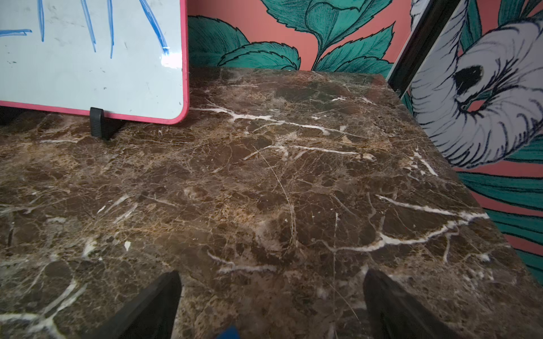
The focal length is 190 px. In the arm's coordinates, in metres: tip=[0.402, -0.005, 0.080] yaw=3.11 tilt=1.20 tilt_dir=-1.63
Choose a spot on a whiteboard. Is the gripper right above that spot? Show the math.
Whiteboard: pixel (65, 71)
Where the gripper would land: (263, 308)
Gap right in the image: about -0.230 m
Gap up in the image: about 0.193 m
Image right, in the arm's axes = (cos(yaw), sin(yaw)) = (cos(3.11), sin(3.11)) = (-1.000, 0.032)
Image up, in the arm's axes = (-sin(yaw), cos(yaw)) = (-0.032, -1.000)
Move = gap right * image right + gap up * image up = -0.230 * (-1.000, 0.032) + 0.193 * (-0.032, -1.000) = (0.224, -0.200) m
Target = tip + move = (0.402, -0.005) + (0.224, -0.200) = (0.626, -0.205) m
Distance to move = sqrt(0.224^2 + (-0.200)^2) = 0.300 m
Lined up (within 0.02 m)? 0.300 >= 0.02, so no
